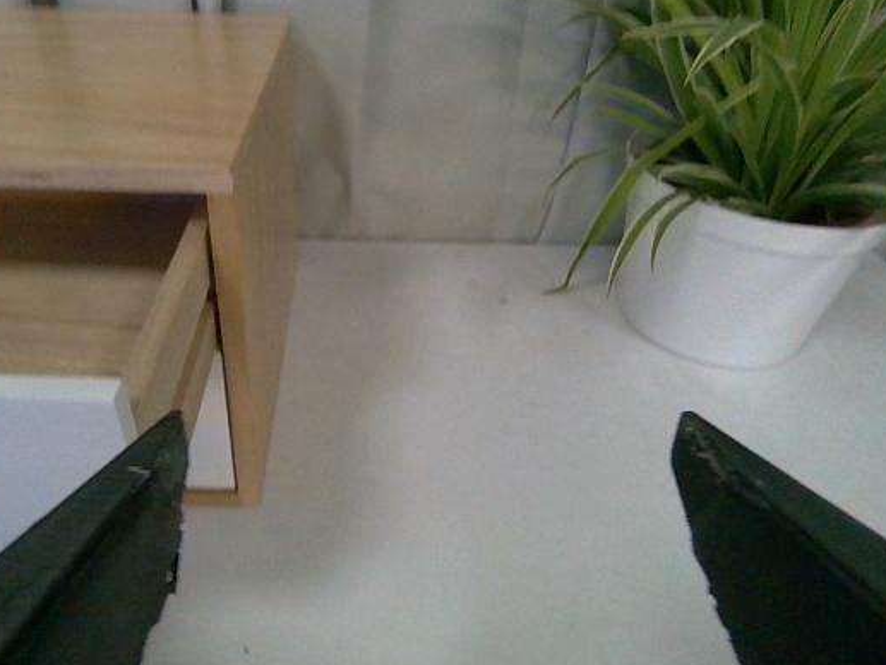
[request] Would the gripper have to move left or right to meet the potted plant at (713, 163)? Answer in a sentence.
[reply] The potted plant at (713, 163) is positioned to the gripper's right.
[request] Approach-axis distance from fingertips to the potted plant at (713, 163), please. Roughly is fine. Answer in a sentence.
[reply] Along the tool axis, the potted plant at (713, 163) sits beyond the tool tip by 35 centimeters.
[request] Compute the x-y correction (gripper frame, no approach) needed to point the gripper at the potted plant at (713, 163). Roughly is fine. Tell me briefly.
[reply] You'd move 22 centimeters to the right and 9 centimeters down.
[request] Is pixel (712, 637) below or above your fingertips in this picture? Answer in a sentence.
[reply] Pixel (712, 637) appears below the fingertips in the picture.
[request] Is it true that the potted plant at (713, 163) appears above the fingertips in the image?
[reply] Yes.
